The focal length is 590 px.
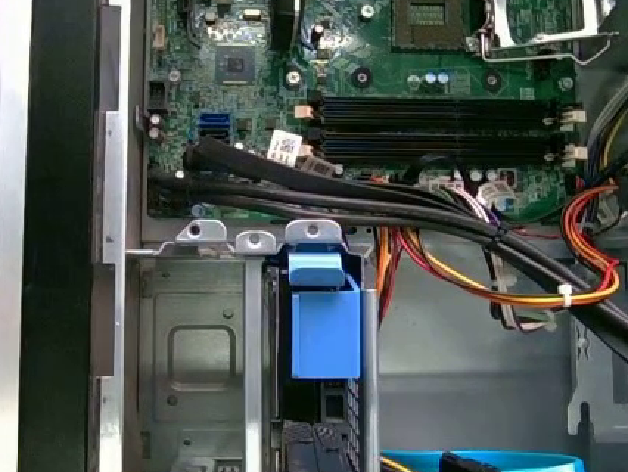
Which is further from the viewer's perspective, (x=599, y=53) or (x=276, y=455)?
(x=599, y=53)

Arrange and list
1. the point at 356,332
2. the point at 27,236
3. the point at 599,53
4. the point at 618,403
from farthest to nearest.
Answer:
1. the point at 599,53
2. the point at 618,403
3. the point at 356,332
4. the point at 27,236

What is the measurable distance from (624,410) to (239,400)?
0.194 m

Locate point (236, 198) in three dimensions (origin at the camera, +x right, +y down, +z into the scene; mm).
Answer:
(-34, -17, 255)

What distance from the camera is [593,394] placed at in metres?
0.289

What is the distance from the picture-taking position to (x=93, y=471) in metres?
0.157

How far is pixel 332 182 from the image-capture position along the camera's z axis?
25.3cm

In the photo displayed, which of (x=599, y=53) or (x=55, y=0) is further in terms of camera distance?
(x=599, y=53)

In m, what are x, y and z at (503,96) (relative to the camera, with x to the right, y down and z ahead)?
(0.108, -0.080, 0.337)

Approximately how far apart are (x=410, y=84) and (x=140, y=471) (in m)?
0.258

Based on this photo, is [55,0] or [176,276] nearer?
[55,0]

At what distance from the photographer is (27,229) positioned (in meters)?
0.155

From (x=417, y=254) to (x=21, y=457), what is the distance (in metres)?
0.175

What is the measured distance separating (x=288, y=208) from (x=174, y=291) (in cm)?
10.9

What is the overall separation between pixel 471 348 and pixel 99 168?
252mm

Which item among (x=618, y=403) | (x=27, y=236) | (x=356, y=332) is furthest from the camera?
(x=618, y=403)

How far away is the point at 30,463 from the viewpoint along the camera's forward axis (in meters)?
0.152

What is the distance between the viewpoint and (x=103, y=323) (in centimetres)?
16.1

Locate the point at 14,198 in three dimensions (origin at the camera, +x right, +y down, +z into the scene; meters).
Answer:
(-0.172, -0.021, 0.321)

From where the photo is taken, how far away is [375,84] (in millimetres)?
329

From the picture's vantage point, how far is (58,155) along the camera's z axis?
0.157m

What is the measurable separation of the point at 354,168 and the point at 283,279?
0.493 feet

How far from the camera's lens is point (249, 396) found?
0.178 metres
